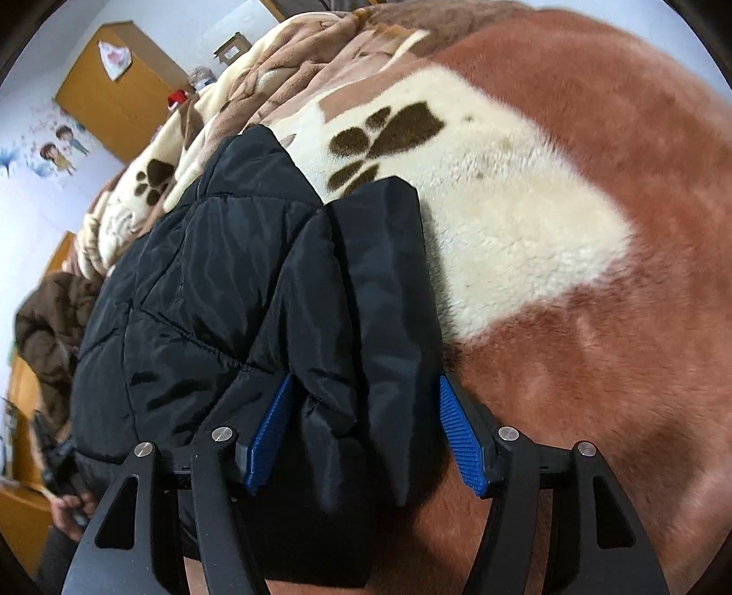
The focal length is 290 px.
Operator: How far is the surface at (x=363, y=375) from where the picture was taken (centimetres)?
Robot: 11.4 cm
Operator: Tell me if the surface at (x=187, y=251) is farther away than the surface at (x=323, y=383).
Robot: Yes
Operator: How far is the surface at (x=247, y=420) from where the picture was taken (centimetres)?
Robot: 7.8 cm
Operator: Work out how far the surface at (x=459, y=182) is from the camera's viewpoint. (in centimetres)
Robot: 15.0 cm
